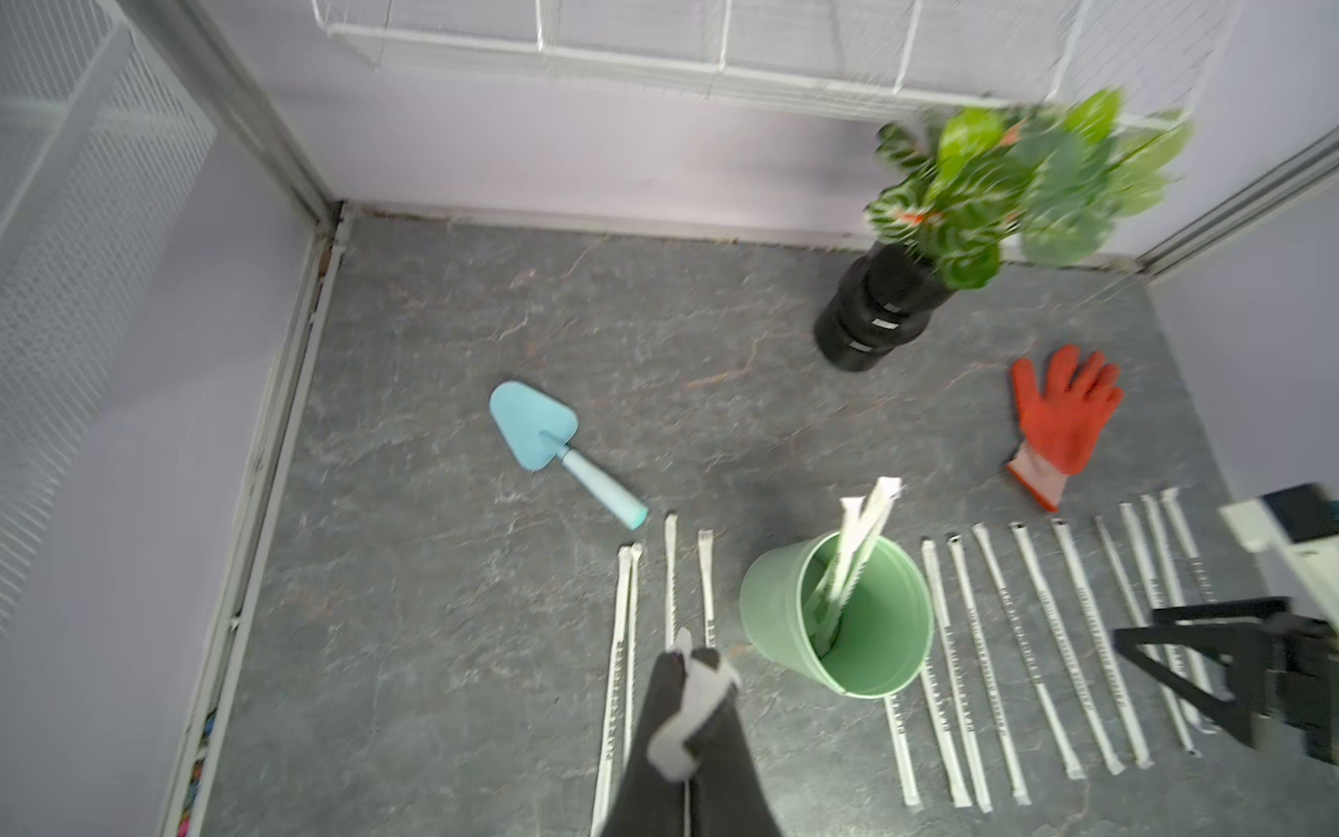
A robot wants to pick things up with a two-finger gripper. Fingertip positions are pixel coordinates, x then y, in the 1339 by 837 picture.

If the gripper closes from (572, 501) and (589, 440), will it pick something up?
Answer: Yes

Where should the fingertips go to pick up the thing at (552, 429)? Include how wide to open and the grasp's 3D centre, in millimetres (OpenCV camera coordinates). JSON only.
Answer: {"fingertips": [[552, 478], [585, 439]], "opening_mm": 52, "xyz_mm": [-112, 45, 500]}

